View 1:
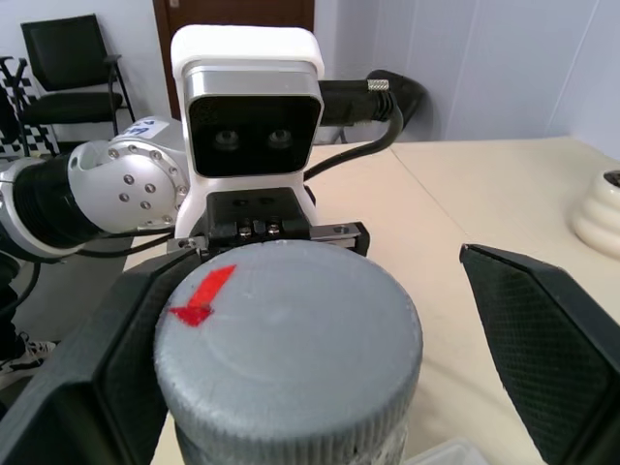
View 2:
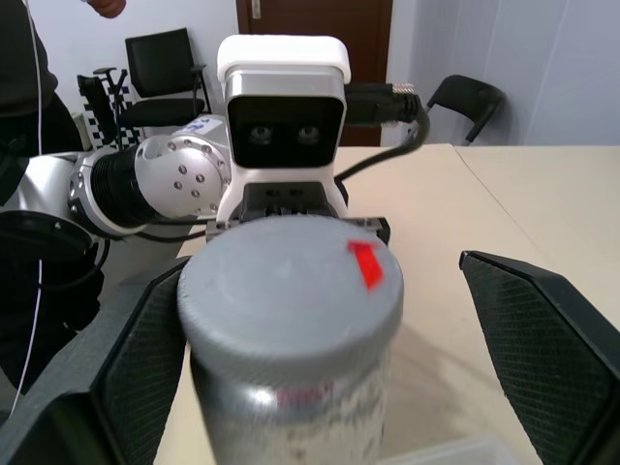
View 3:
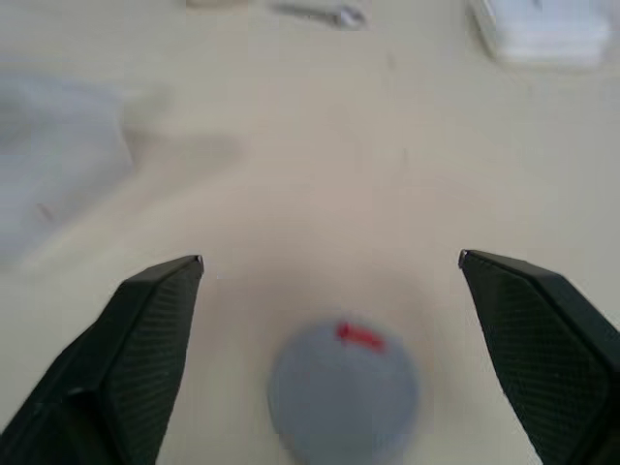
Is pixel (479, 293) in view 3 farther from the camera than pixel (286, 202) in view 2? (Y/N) N
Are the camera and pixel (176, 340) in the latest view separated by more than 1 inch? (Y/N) Y
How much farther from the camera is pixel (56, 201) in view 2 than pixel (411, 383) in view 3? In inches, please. 5.6 inches
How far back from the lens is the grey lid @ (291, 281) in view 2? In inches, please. around 3.2 inches
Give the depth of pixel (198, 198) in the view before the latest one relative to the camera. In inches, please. around 10.1 inches
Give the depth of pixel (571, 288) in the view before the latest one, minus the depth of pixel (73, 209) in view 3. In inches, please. -5.7 inches
